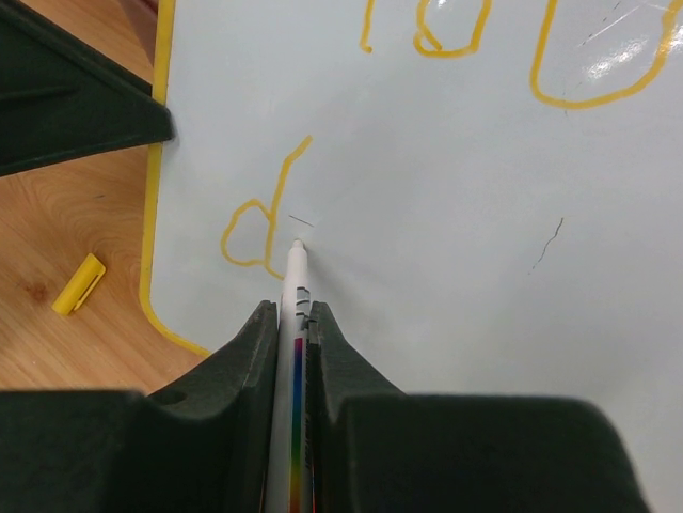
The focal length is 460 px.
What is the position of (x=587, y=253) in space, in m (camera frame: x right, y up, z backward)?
(0.085, 0.001, -0.163)

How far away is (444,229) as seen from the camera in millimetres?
173

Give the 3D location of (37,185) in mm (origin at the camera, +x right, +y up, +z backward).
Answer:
(-214, 50, -308)

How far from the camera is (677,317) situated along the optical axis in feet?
0.544

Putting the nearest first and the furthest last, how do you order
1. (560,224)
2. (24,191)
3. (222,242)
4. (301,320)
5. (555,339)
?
(301,320) < (560,224) < (555,339) < (222,242) < (24,191)

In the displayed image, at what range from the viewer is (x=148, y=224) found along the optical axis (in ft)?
0.704

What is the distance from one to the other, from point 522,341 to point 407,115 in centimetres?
10.1

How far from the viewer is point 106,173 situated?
31.4 cm

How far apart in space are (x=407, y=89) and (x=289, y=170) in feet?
0.178

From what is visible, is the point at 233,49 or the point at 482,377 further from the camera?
the point at 482,377

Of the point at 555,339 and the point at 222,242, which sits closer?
the point at 555,339

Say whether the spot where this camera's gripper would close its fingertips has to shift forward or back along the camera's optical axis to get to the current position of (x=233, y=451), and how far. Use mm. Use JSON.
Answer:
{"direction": "back", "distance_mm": 86}

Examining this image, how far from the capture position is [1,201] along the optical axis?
0.304m

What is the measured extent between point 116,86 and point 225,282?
0.099m

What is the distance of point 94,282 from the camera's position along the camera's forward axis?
28.7 centimetres

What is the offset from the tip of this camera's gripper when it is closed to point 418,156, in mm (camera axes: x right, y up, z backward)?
(41, 54, -13)

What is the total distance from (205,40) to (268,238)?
0.081 meters

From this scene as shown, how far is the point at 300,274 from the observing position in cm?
17.0

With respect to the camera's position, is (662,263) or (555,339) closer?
(662,263)

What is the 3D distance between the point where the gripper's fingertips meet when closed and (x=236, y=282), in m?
0.079

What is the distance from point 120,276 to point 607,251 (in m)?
0.271

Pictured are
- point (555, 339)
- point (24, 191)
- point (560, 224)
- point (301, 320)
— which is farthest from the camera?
point (24, 191)

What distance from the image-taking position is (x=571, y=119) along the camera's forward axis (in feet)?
0.470

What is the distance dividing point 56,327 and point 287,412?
9.47 inches

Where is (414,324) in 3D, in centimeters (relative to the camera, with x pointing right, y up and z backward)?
(3.1, -2.9, -20.0)

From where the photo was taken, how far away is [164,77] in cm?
17.1

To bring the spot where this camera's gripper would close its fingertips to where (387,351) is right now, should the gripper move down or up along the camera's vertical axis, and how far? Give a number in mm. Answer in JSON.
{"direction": "down", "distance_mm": 24}
